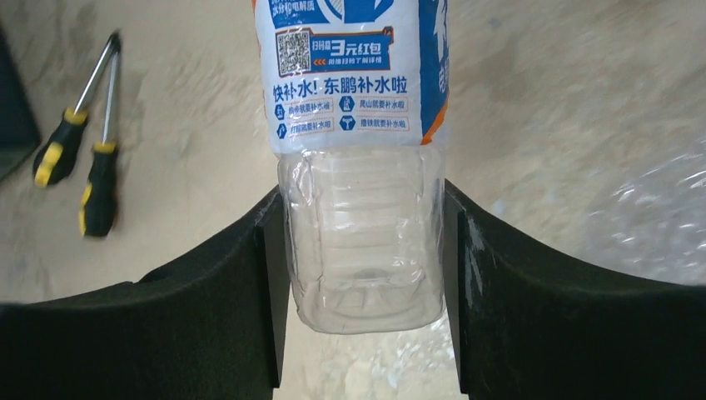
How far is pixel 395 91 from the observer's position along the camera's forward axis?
110 millimetres

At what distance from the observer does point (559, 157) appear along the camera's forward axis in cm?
20.5

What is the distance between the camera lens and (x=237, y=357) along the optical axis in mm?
84

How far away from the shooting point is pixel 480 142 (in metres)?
0.224

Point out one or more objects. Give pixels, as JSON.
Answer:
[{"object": "clear blue-and-white-labelled plastic bottle", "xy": [358, 208]}]

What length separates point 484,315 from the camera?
0.270 feet

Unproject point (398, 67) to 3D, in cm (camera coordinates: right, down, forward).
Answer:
(1.2, -4.1, 10.9)

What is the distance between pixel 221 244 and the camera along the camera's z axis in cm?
9.2

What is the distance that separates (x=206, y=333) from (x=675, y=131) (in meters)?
0.227

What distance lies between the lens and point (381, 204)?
0.118m

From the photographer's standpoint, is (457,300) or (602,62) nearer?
(457,300)

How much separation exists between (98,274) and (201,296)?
482 mm

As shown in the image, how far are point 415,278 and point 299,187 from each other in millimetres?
49

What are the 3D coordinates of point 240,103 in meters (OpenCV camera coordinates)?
(-0.104, -0.088, 0.312)

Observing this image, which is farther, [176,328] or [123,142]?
[123,142]

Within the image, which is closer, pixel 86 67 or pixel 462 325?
pixel 462 325

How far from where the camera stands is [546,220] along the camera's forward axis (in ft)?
0.692

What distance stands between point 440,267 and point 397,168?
0.036m
